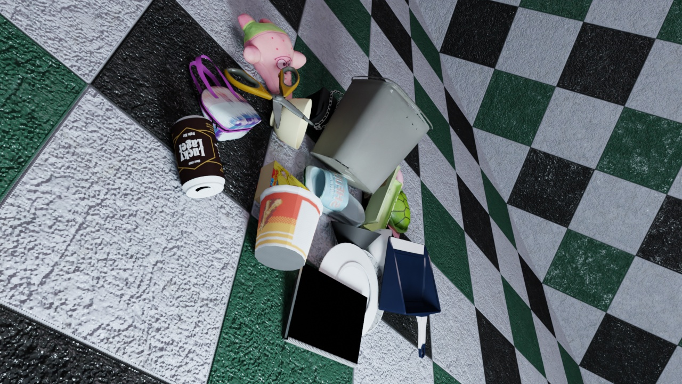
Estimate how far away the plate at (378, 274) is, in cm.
110.4
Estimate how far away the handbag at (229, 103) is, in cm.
96.4
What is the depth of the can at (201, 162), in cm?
83.2
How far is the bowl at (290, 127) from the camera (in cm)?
111.4
